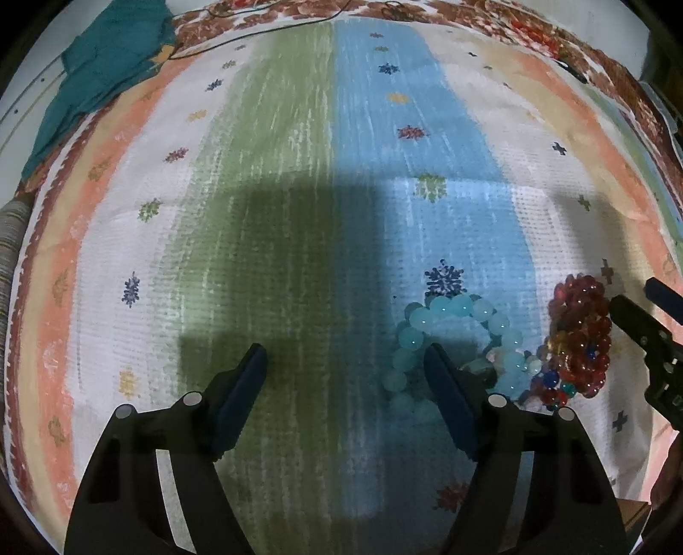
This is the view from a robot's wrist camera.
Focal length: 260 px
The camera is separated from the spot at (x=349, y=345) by 0.117 meters.
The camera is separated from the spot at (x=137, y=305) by 0.120 meters.
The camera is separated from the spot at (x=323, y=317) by 0.121 meters.
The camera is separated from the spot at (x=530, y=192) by 0.141 meters.
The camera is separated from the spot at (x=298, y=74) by 0.195 meters.
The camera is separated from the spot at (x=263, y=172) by 0.151 meters.
